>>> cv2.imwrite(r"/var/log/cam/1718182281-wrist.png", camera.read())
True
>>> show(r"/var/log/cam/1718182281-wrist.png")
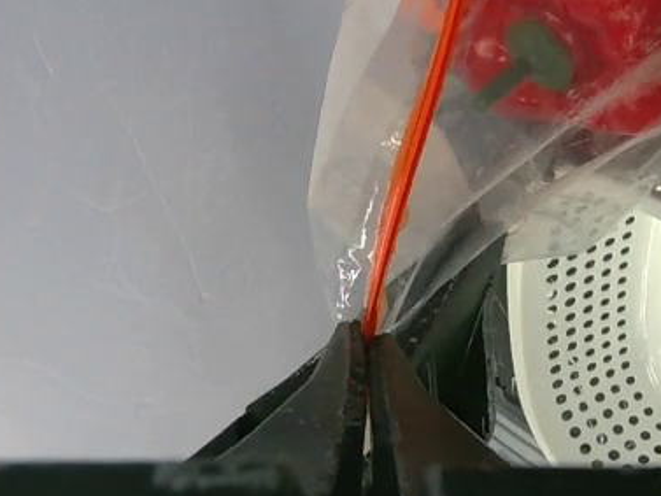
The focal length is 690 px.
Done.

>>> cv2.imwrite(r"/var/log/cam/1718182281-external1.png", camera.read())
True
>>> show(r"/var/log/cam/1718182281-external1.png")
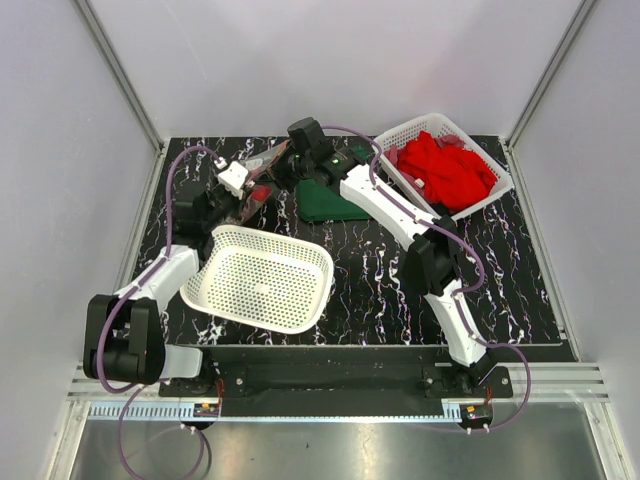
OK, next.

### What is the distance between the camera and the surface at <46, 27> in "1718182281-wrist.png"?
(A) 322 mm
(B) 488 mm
B

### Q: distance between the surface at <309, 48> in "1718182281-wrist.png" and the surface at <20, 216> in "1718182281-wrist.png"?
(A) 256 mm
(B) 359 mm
A

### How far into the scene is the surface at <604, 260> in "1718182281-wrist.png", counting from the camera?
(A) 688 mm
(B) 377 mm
B

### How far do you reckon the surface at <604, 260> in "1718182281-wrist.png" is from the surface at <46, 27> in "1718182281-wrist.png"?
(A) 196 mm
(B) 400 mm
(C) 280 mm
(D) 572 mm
B

